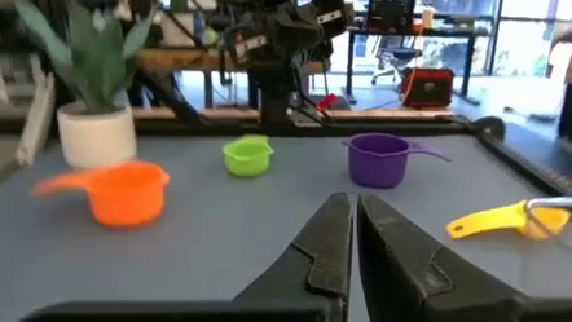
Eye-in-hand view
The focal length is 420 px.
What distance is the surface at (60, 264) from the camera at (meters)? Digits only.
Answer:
0.392
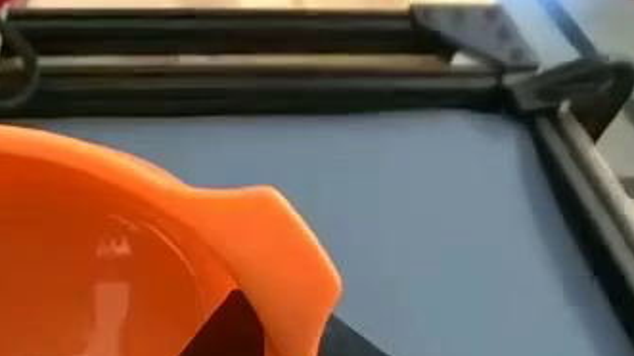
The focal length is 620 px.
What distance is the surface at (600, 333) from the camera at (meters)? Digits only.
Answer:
0.280
